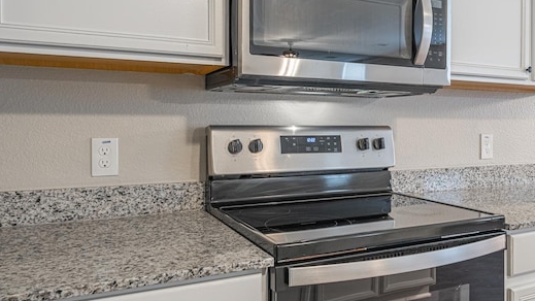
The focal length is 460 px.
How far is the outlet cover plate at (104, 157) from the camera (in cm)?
143.2
